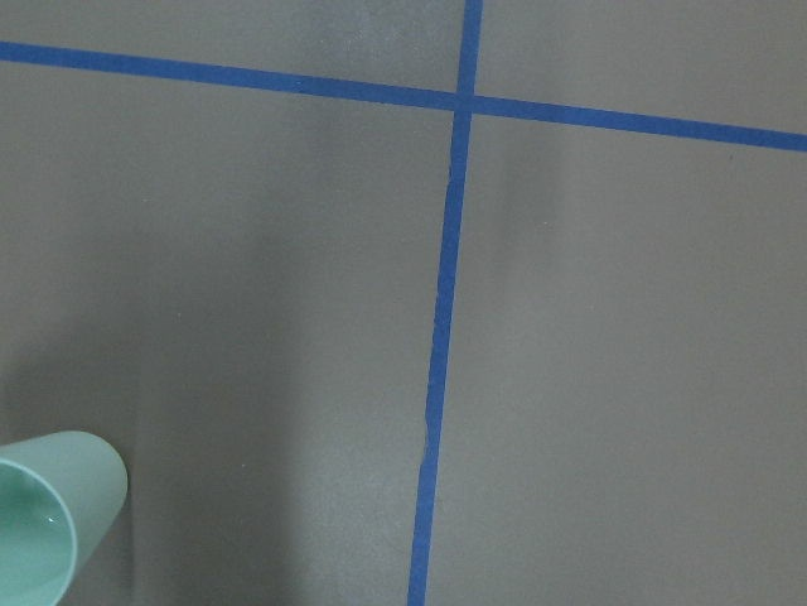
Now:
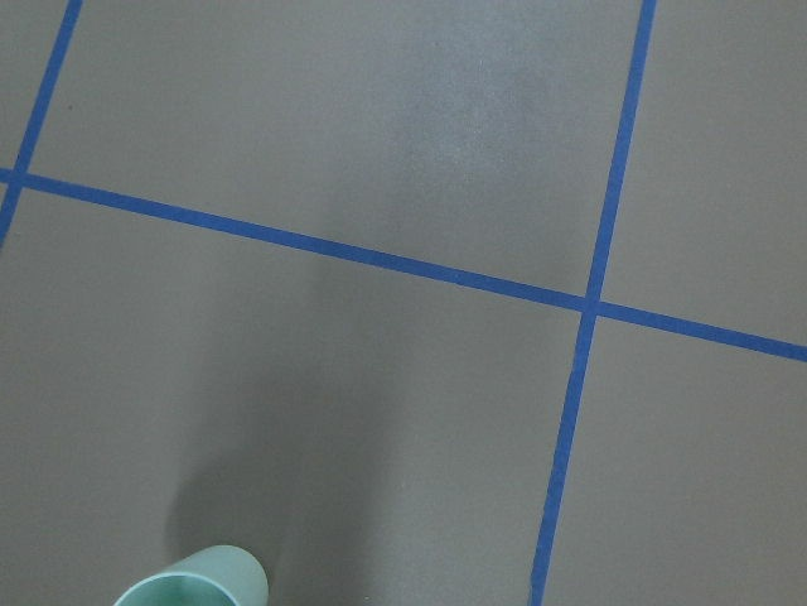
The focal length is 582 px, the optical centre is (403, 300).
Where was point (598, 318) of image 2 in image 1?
[473, 116]
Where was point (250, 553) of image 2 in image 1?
[103, 440]
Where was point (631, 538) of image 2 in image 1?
[531, 358]
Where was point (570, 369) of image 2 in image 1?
[447, 180]
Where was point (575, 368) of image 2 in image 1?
[453, 177]
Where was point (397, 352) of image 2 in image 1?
[242, 184]
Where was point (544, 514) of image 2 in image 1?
[433, 345]
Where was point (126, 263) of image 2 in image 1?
out of view
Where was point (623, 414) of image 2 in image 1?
[511, 224]
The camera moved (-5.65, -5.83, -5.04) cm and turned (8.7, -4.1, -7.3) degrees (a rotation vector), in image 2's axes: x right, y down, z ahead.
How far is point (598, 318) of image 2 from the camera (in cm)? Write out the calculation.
In image 1: (473, 116)
Lens distortion: small
Without the rotation = (473, 116) rotated by (-8.7, 4.1, 7.3) degrees = (529, 220)
Shift in y = 220 - 318 = -98 px
Pixels from centre = 220 - 300 = -80 px
Depth = (focal length × move down - pixels from centre × move ahead) / shift = (582 × (-5.83) - (-80) × (-5.04)) / (-98) = (-3393.06 - 403.2) / (-98) = -3796.26 / (-98) = 38.7 cm
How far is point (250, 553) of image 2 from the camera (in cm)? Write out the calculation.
In image 1: (103, 440)
Lens distortion: small
Without the rotation = (103, 440) rotated by (-8.7, 4.1, 7.3) degrees = (121, 493)
Shift in x = 121 - 250 = -129 px
Pixels from centre = 121 - 403 = -282 px
Depth = (focal length × move right - pixels from centre × move ahead) / shift = (582 × (-5.65) - (-282) × (-5.04)) / (-129) = (-3288.3 - 1421.28) / (-129) = -4709.58 / (-129) = 36.5 cm
